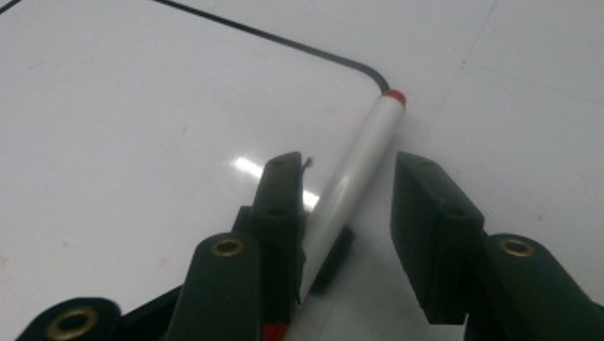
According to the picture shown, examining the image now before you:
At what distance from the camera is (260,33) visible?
17.2cm

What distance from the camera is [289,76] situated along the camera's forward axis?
0.16 metres

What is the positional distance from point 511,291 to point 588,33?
0.491 ft

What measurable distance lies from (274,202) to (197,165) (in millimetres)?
66

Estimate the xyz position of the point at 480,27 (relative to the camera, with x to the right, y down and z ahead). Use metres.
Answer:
(0.077, -0.061, 0.165)

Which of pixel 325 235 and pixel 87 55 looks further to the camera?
pixel 87 55

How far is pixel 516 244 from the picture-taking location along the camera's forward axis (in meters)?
0.07

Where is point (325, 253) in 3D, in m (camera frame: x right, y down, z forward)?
(0.007, 0.024, 0.113)

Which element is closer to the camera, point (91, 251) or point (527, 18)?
point (91, 251)

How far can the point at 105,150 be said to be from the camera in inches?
5.77

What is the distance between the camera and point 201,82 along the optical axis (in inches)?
6.32

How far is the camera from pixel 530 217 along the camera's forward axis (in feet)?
0.39

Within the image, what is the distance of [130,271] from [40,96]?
97 mm

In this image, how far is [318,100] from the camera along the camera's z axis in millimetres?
148

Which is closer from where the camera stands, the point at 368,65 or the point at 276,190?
the point at 276,190

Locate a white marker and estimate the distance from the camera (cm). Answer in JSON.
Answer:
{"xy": [359, 166], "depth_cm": 12.3}

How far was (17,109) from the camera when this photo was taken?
0.17m

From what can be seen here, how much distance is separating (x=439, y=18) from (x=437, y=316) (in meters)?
0.14
